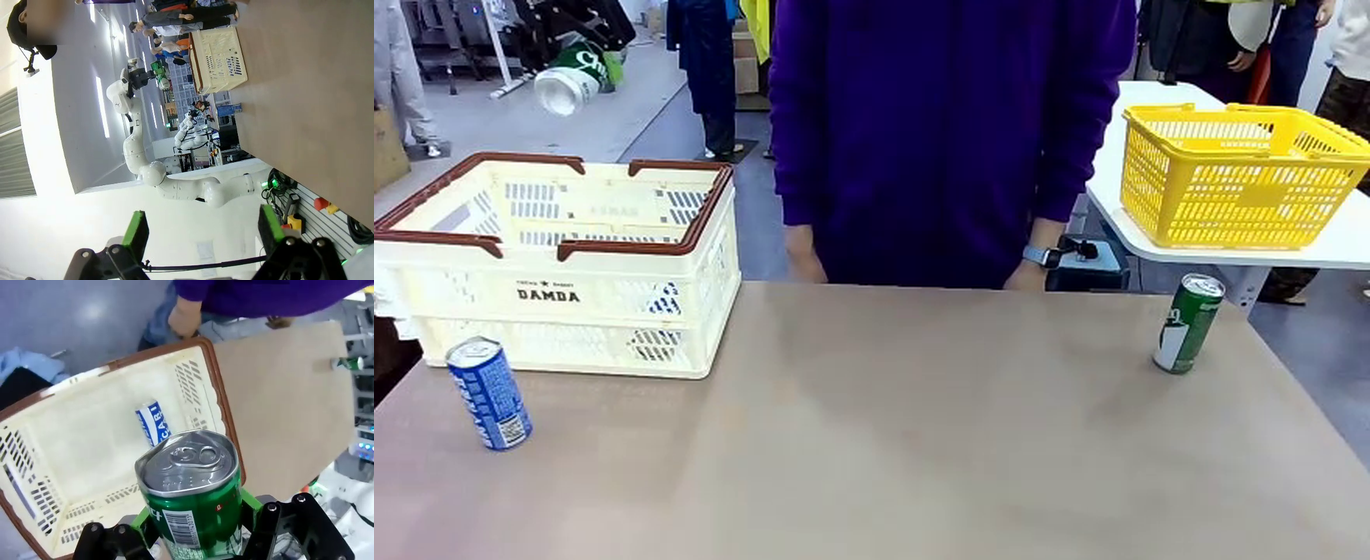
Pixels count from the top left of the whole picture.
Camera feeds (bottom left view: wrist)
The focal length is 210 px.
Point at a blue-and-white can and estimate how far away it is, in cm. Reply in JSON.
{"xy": [153, 422], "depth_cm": 43.2}
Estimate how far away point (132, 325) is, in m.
1.125
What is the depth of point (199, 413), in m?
0.405
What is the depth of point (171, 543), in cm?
10.9
